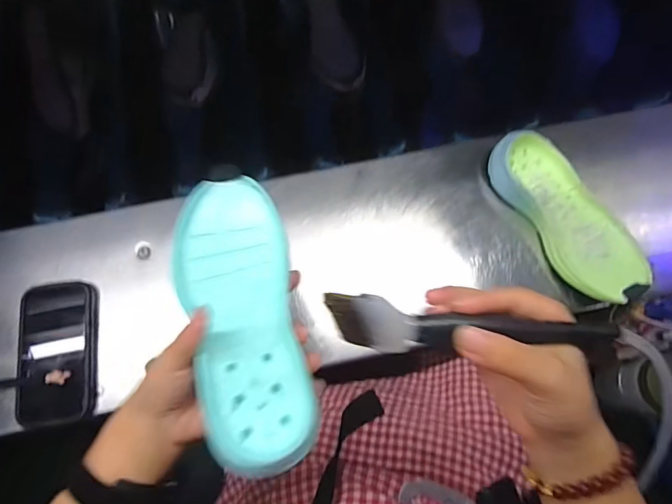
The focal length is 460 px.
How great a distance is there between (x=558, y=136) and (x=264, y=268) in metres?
0.49

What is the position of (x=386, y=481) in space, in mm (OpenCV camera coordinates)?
(50, 224, 450)

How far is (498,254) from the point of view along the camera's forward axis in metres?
0.56

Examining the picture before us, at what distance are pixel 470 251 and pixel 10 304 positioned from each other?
543mm

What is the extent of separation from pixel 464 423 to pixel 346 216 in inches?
10.77

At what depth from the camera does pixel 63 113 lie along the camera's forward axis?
64.6 centimetres

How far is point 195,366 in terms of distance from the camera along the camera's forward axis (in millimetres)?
289

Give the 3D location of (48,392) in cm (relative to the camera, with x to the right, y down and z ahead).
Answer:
(-31.6, 15.5, 50.8)

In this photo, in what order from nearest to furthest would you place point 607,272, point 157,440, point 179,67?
point 157,440 → point 607,272 → point 179,67

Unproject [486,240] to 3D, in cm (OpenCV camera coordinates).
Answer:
(18.3, -1.4, 56.1)

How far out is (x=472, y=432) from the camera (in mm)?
500

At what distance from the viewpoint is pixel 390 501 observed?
0.42 m

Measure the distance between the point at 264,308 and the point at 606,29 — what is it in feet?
2.27

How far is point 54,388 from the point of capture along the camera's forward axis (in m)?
0.51

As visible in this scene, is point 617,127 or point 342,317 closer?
point 342,317

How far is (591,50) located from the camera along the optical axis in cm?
70.7

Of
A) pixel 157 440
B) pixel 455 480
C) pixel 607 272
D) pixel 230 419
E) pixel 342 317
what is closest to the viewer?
pixel 342 317

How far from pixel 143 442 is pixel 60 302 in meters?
0.30

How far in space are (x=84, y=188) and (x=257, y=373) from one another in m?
0.46

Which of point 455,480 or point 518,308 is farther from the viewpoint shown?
point 455,480

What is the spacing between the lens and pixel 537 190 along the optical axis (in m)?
0.53

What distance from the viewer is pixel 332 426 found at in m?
0.52

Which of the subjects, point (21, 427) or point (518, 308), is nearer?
point (518, 308)
